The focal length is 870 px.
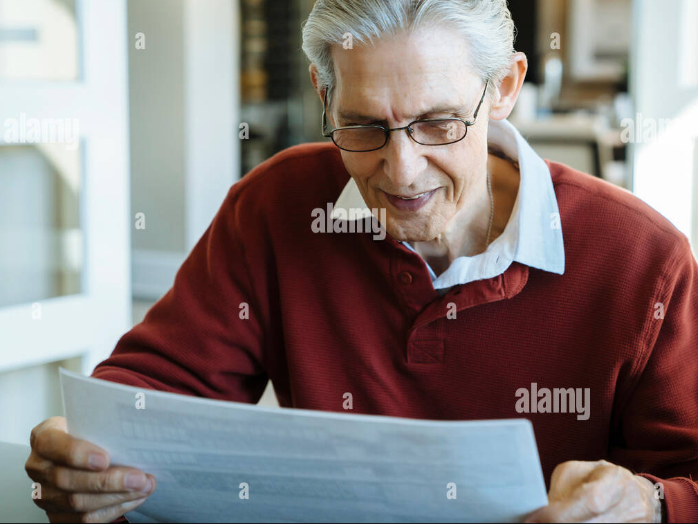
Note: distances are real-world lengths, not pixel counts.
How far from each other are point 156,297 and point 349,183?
3.10 metres

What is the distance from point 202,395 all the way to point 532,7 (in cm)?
691

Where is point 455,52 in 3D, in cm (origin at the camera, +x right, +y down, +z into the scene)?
(12, -23, 94)

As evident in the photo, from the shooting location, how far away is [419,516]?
70cm

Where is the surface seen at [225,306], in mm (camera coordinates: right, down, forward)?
(-163, 59, 1149)

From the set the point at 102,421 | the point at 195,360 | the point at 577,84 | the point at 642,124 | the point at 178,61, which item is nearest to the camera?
the point at 102,421

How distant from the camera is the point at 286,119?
5633 mm

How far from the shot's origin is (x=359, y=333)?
42.7 inches

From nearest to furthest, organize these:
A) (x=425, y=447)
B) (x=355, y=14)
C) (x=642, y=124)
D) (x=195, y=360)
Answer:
1. (x=425, y=447)
2. (x=355, y=14)
3. (x=195, y=360)
4. (x=642, y=124)

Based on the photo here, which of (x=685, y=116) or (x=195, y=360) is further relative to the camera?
(x=685, y=116)

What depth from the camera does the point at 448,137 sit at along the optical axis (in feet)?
3.15

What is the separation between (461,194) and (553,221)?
12 centimetres

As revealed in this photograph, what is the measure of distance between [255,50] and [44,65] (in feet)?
11.0

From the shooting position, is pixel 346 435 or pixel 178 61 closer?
pixel 346 435

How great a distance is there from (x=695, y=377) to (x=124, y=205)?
1.73 meters

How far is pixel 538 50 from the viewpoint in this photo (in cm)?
740

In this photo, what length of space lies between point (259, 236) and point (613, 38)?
674 cm

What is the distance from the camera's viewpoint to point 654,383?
0.96 metres

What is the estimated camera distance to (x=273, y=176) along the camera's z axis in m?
1.23

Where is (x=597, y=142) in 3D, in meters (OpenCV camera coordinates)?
(1.09, -0.53, 3.81)

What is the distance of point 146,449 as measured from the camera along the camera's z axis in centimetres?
76

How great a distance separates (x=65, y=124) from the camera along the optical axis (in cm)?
217

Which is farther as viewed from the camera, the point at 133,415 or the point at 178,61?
the point at 178,61
